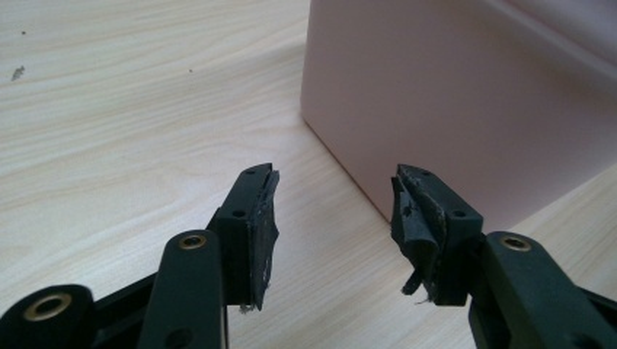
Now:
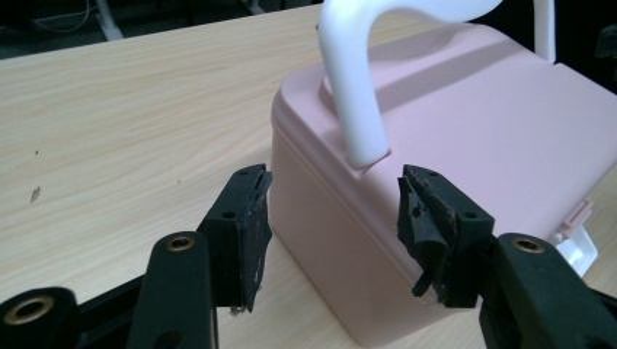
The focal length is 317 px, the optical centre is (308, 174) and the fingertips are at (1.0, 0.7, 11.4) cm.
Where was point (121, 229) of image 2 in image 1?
[118, 114]
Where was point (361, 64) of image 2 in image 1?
out of view
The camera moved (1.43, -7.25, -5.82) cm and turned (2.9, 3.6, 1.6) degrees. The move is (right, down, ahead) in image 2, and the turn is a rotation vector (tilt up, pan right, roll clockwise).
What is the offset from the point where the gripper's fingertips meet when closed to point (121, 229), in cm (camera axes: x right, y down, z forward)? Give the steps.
Match in image 1: (118, 114)
Lens distortion: small
With the camera's turn undone = (118, 114) rotated by (-2.9, -3.6, -1.6) degrees = (90, 134)
Parallax in y = 134 − 229 = -95 px
Pixels from centre = 134 − 174 = -40 px
Depth = (focal length × move down − pixels from centre × move ahead) ÷ parallax = (317 × (-7.25) − (-40) × (-5.82)) ÷ (-95) = (-2298.25 − 232.8) ÷ (-95) = -2531.05 ÷ (-95) = 26.6 cm
Right of the camera = (x − centre x) × depth ÷ focal length = (121 − 308) × 26.6 ÷ 317 = -15.7 cm
Down from the camera = (y − centre y) × depth ÷ focal length = (229 − 174) × 26.6 ÷ 317 = 4.6 cm
From the fingertips = (right, down, depth) − fingertips = (-15.7, 4.6, 26.6) − (1.0, 0.7, 11.4) = (-16.7, 3.9, 15.2) cm
Is that point where the fingertips would close? no
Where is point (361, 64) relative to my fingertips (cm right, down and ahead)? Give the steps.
Match in image 1: out of view, so can't triangulate
Depth ≈ 13.2 cm
Right of the camera = (x − centre x) × depth ÷ focal length = (361 − 308) × 13.2 ÷ 317 = 2.2 cm
Down from the camera = (y − centre y) × depth ÷ focal length = (64 − 174) × 13.2 ÷ 317 = -4.6 cm
From the fingertips = (right, down, depth) − fingertips = (2.2, -4.6, 13.2) − (1.0, 0.7, 11.4) = (1.2, -5.3, 1.8) cm
Is that point where the fingertips would close? no
